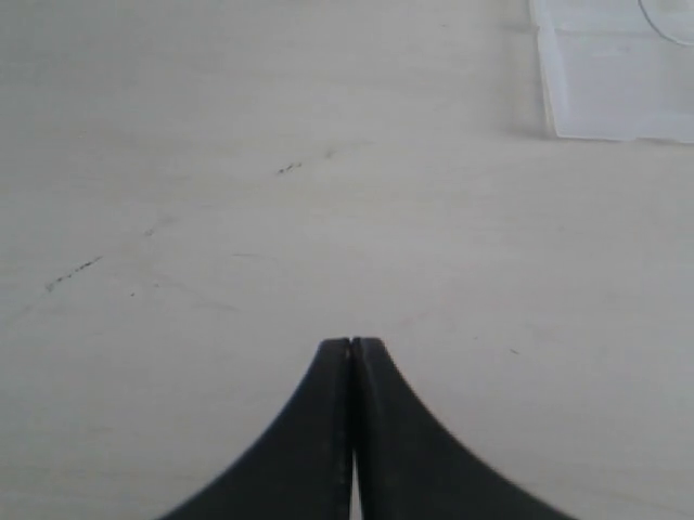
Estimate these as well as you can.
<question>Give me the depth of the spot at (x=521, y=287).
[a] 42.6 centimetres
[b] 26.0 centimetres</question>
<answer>[b]</answer>
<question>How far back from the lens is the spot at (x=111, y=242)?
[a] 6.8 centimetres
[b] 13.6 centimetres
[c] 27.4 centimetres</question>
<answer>[c]</answer>
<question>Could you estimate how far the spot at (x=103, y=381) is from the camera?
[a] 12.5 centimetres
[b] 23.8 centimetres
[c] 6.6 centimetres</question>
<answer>[b]</answer>
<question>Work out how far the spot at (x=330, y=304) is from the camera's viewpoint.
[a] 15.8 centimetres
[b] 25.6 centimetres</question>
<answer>[b]</answer>
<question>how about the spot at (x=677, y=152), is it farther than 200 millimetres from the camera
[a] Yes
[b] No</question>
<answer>[a]</answer>
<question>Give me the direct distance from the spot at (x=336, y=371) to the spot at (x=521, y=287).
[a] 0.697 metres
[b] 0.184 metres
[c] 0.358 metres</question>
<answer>[b]</answer>
